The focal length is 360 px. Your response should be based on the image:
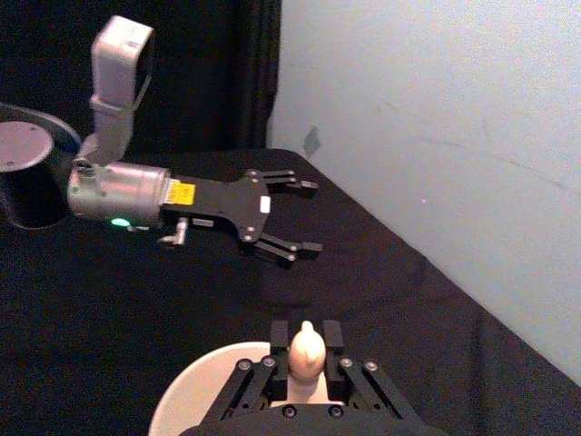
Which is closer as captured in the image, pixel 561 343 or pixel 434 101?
pixel 561 343

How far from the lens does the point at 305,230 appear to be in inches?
21.99

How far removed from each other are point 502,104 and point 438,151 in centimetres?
10.2

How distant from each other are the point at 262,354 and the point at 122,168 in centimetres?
19.7

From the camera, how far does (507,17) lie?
15.26 inches

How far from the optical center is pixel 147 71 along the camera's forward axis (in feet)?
0.787

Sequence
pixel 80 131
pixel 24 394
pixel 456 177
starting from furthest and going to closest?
pixel 80 131 → pixel 456 177 → pixel 24 394

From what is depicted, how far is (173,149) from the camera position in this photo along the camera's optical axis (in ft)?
2.977

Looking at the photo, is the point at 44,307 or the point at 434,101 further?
the point at 434,101

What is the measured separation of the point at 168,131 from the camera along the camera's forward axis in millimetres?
879

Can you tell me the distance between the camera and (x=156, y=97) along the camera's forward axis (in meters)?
0.830

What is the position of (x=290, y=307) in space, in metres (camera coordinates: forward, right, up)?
(0.413, 0.003, -0.103)

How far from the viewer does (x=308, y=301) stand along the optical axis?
0.425 meters

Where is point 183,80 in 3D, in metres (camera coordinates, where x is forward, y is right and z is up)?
(0.838, -0.246, 0.325)

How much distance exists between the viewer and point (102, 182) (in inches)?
11.75

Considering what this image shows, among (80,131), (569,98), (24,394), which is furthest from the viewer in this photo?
(80,131)

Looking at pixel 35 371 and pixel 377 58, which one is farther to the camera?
pixel 377 58

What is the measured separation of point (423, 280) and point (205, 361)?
1.078 feet

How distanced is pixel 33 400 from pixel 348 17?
67.4 centimetres

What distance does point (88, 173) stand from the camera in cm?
28.8

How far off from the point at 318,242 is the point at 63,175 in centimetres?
33.9

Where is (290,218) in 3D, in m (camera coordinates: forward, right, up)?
(0.584, 0.004, 0.000)

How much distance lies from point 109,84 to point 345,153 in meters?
0.518
